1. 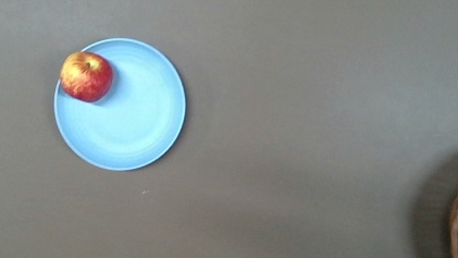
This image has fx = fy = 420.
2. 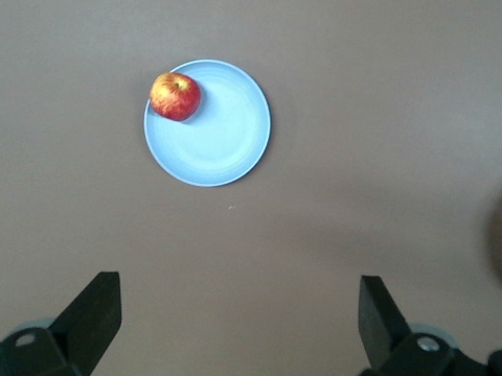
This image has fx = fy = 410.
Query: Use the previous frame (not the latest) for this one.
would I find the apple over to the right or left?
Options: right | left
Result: left
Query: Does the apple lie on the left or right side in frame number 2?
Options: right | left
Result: left
